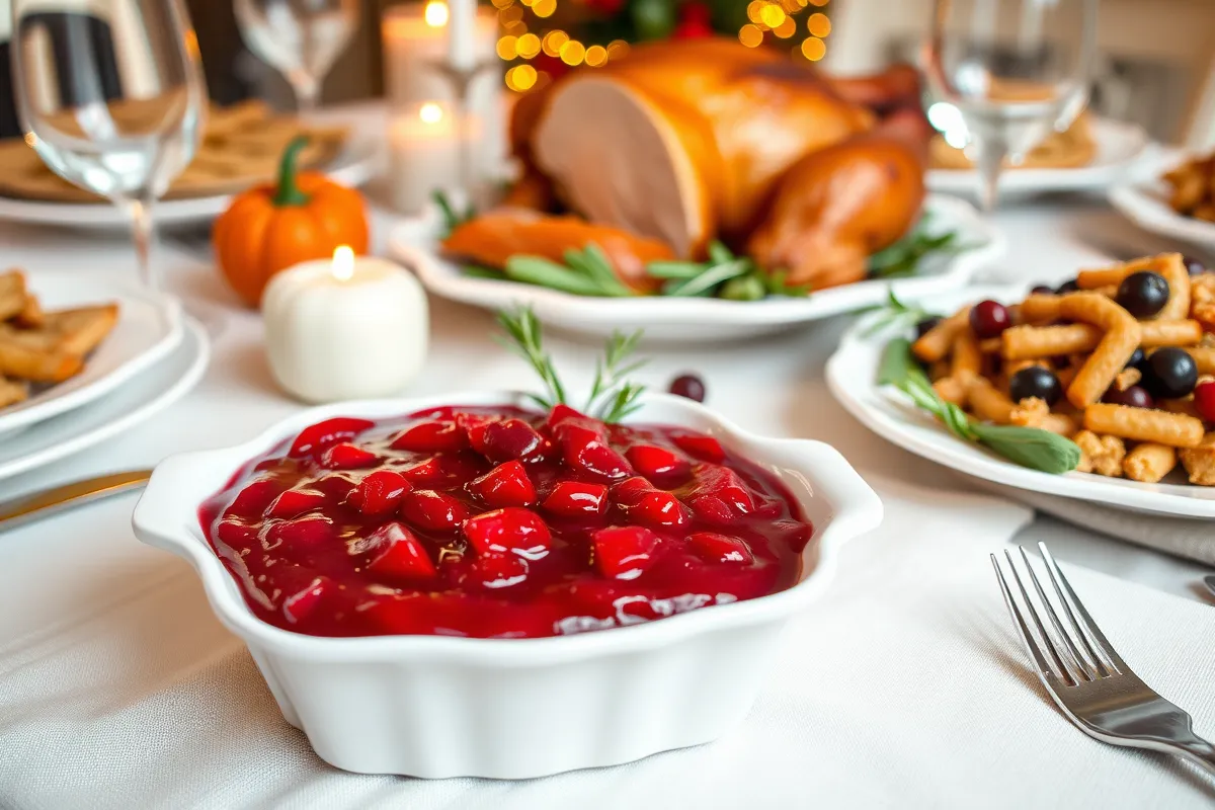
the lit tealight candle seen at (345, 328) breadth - 7.7cm
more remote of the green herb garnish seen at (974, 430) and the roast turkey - The roast turkey
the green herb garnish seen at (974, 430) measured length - 8.9cm
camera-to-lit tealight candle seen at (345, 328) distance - 74.4cm
